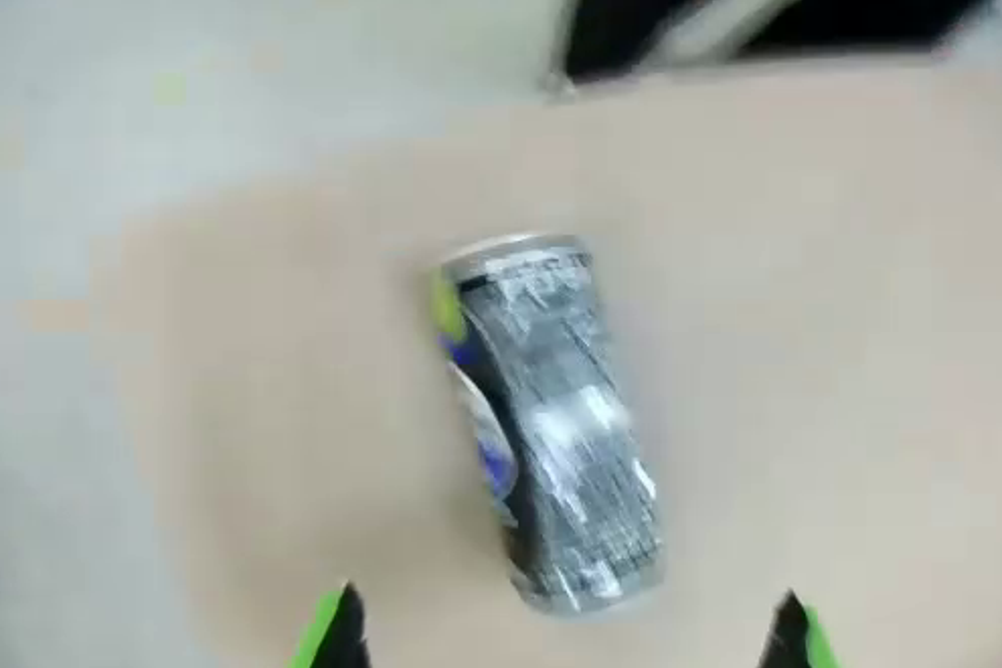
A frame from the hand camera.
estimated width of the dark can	48 mm
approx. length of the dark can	118 mm
